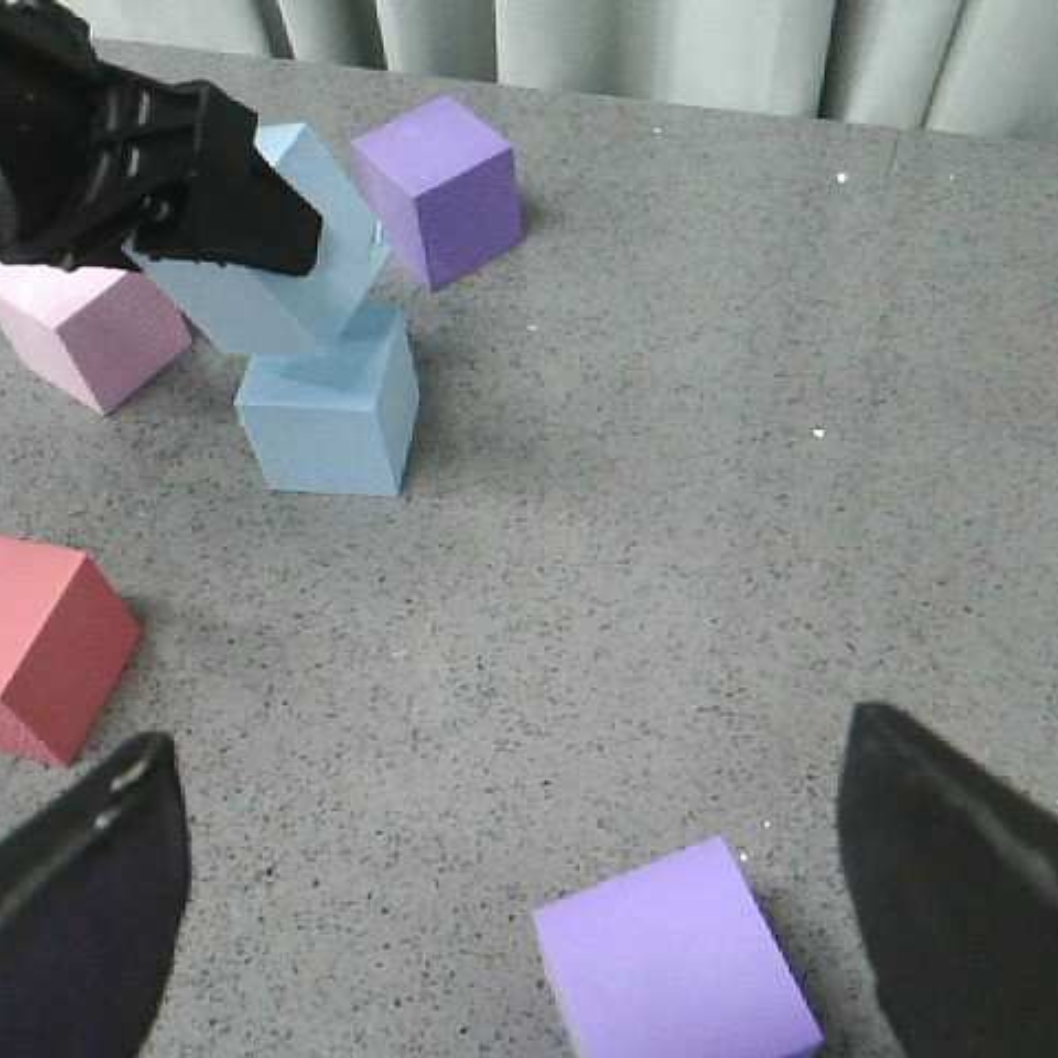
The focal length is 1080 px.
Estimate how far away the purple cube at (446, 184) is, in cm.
53.7
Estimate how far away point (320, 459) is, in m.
0.468
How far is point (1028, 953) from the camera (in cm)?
7.9
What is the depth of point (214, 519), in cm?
48.5
